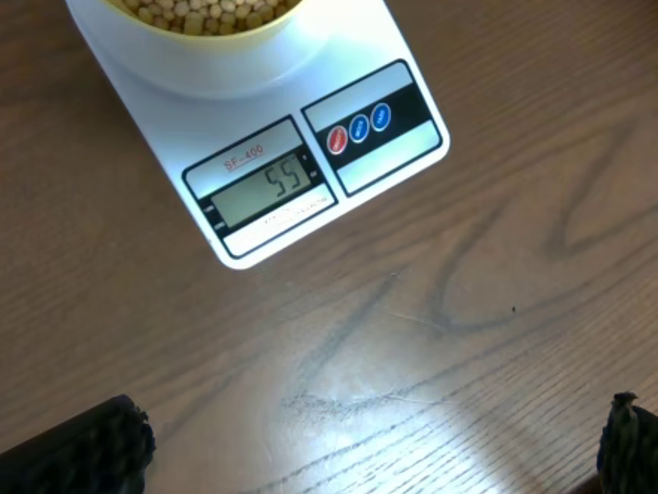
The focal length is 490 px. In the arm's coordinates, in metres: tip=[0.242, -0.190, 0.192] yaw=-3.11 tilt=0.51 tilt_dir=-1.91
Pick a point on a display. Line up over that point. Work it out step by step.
Display: pixel (275, 184)
Going straight down, the gripper lands at: (310, 322)
Gap right in the picture ~ -0.023 m
Gap up in the picture ~ 0.079 m
Picture right, in the arm's axes = (cos(yaw), sin(yaw)) = (cos(-3.11), sin(-3.11)) = (-1.000, -0.032)
Picture up, in the arm's axes = (-sin(yaw), cos(yaw)) = (0.032, -1.000)
Move = gap right * picture right + gap up * picture up = -0.023 * (-1.000, -0.032) + 0.079 * (0.032, -1.000) = (0.026, -0.078) m
New position = tip + move = (0.242, -0.190) + (0.026, -0.078) = (0.268, -0.268) m
Length of the move = sqrt(0.026**2 + (-0.078)**2) = 0.082 m
Lined up to begin with (within 0.02 m)? 0.082 >= 0.02, so no
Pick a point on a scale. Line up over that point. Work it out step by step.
Scale: pixel (281, 154)
Going straight down, the gripper lands at: (310, 322)
Gap right in the picture ~ -0.019 m
Gap up in the picture ~ 0.095 m
Picture right, in the arm's axes = (cos(yaw), sin(yaw)) = (cos(-3.11), sin(-3.11)) = (-1.000, -0.032)
Picture up, in the arm's axes = (-sin(yaw), cos(yaw)) = (0.032, -1.000)
Move = gap right * picture right + gap up * picture up = -0.019 * (-1.000, -0.032) + 0.095 * (0.032, -1.000) = (0.022, -0.094) m
New position = tip + move = (0.242, -0.190) + (0.022, -0.094) = (0.264, -0.284) m
Length of the move = sqrt(0.022**2 + (-0.094)**2) = 0.097 m
Lined up to begin with (within 0.02 m)? 0.097 >= 0.02, so no
